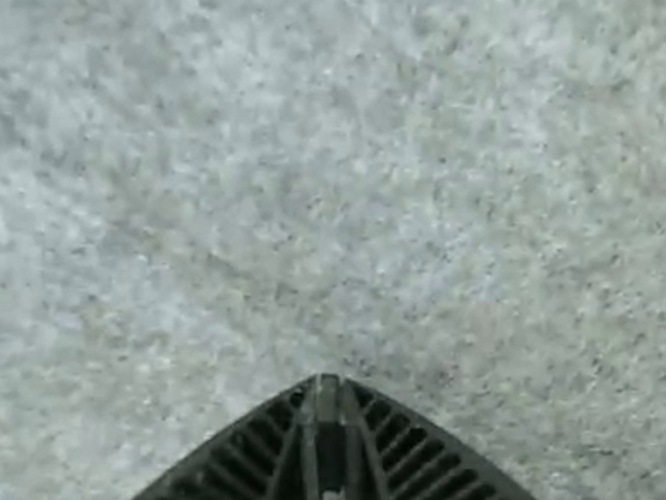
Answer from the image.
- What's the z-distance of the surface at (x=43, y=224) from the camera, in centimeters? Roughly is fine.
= 12
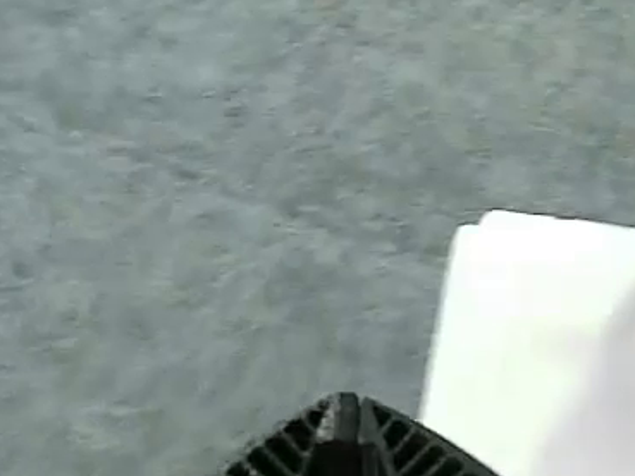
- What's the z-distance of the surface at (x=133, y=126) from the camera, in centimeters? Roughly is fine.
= 27
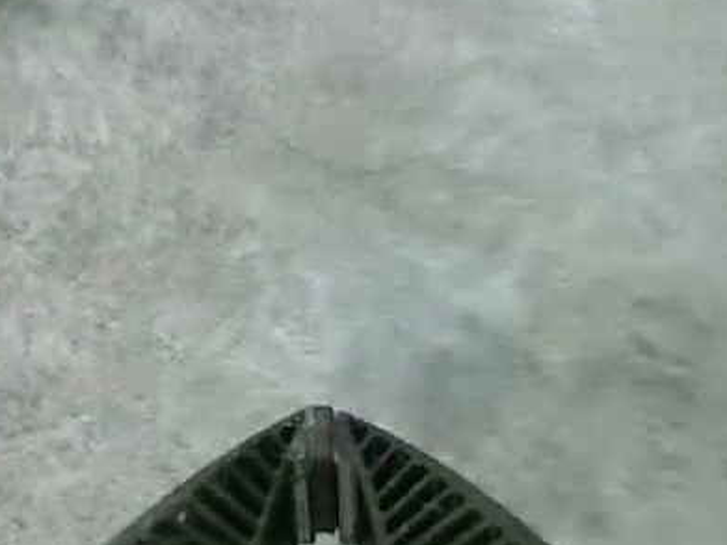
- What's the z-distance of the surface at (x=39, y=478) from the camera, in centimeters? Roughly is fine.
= 15
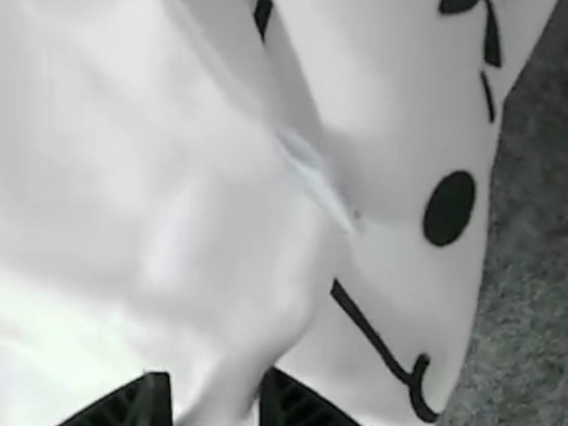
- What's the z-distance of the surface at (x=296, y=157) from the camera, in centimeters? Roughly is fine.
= 14
